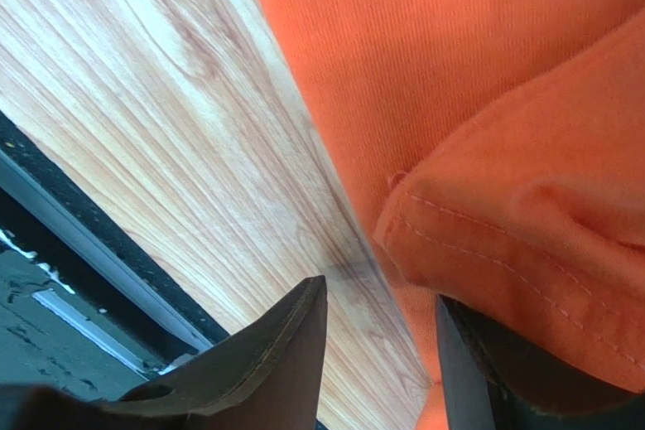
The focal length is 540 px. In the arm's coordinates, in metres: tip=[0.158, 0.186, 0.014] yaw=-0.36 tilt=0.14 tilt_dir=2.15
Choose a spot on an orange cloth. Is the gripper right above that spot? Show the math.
Orange cloth: pixel (613, 103)
Spot straight below the gripper: (382, 283)
Offset right in the picture ≈ 0.044 m
Offset up in the picture ≈ 0.065 m
Picture right, in the arm's axes = (cos(yaw), sin(yaw)) = (cos(-0.36), sin(-0.36)) = (0.936, -0.352)
Picture up, in the arm's axes = (-sin(yaw), cos(yaw)) = (0.352, 0.936)
Move = offset right * picture right + offset up * picture up = 0.044 * (0.936, -0.352) + 0.065 * (0.352, 0.936) = (0.064, 0.045) m
New position = tip + move = (0.158, 0.186) + (0.064, 0.045) = (0.222, 0.231) m
Length of the move = sqrt(0.064^2 + 0.045^2) = 0.078 m
Lined up (within 0.02 m)? 0.078 >= 0.02, so no
